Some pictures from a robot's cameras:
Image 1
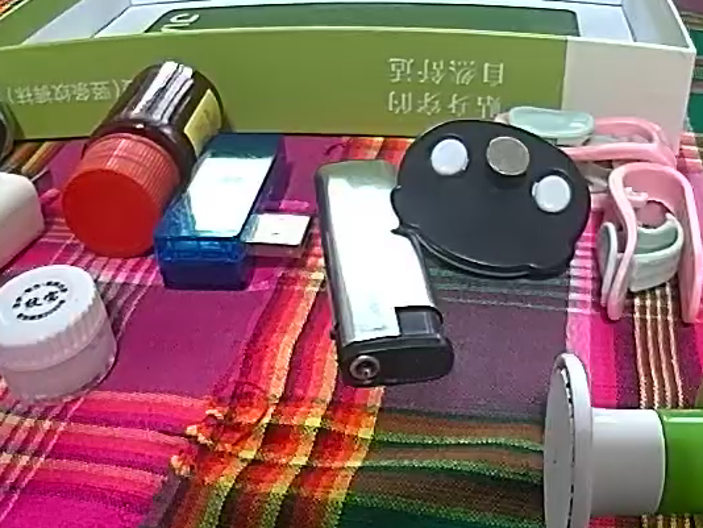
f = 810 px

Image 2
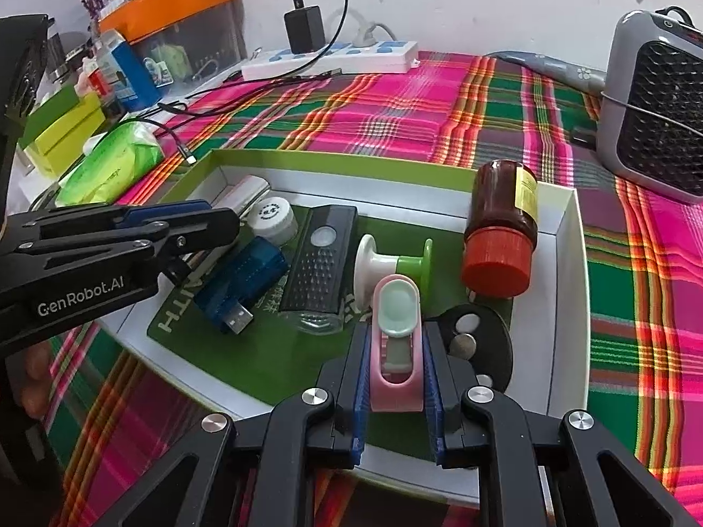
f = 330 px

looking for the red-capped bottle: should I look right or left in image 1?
left
